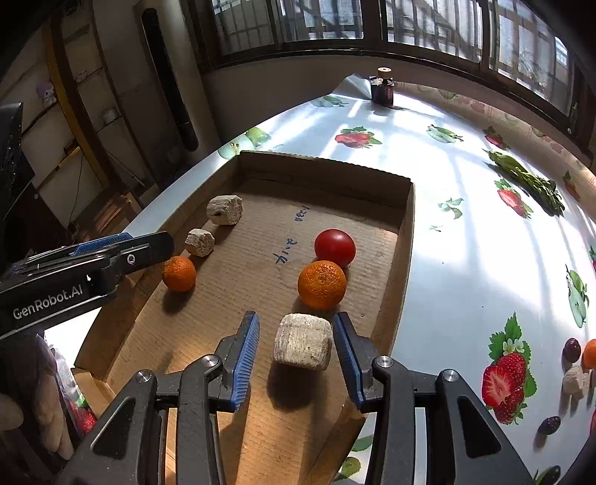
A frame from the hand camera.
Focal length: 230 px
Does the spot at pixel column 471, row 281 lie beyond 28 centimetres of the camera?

no

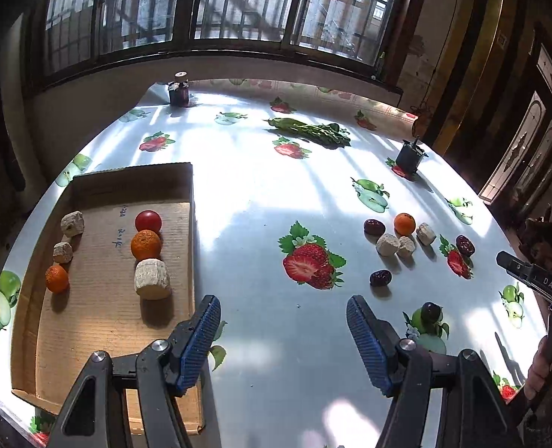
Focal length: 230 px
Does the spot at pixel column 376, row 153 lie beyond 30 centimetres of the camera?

yes

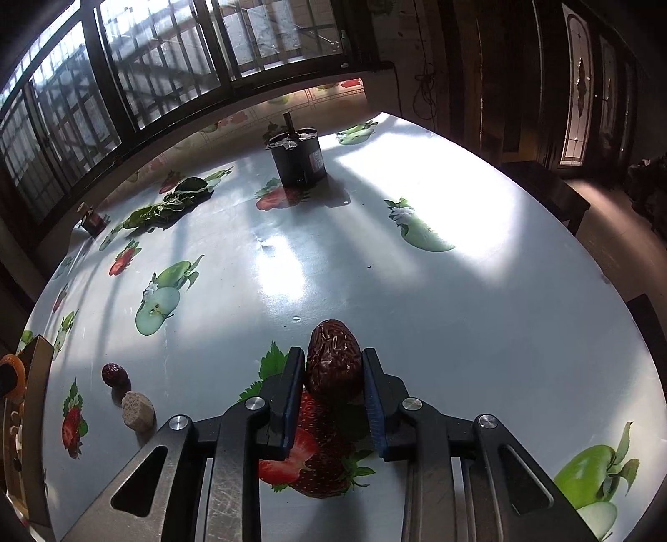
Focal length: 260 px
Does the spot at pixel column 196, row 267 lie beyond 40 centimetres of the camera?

no

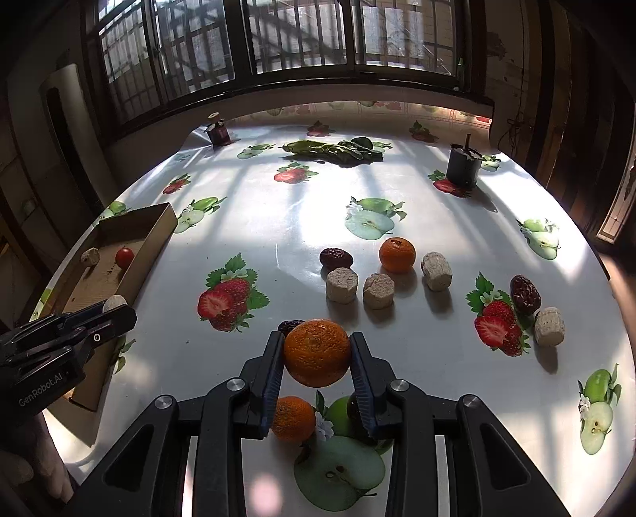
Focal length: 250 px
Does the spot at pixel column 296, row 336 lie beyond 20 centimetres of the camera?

no

